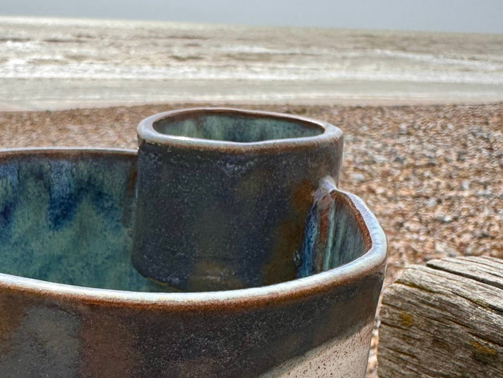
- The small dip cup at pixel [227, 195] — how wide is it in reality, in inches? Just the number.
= 2.4
